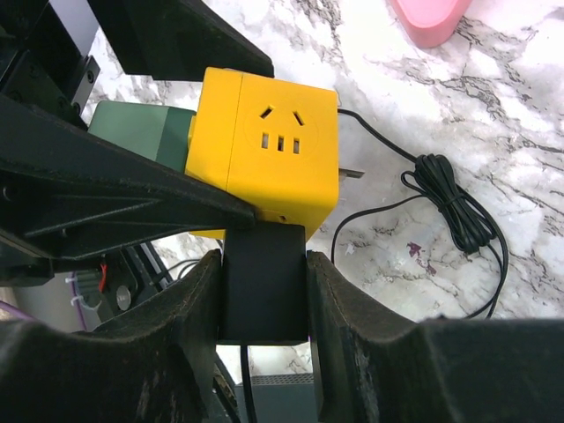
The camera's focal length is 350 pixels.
The surface at <282, 139> appears at a camera distance of 13.9 cm.
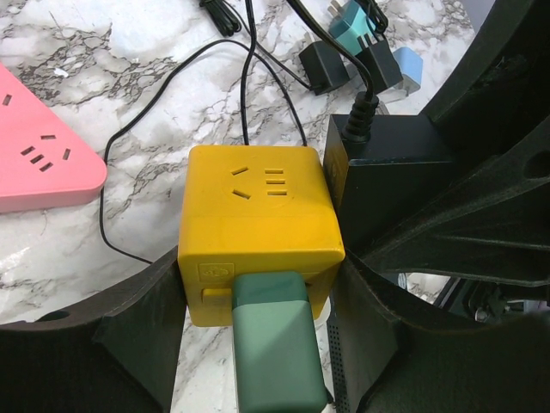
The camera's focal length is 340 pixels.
The surface at <381, 18> appears at a camera distance of 42.3 cm.
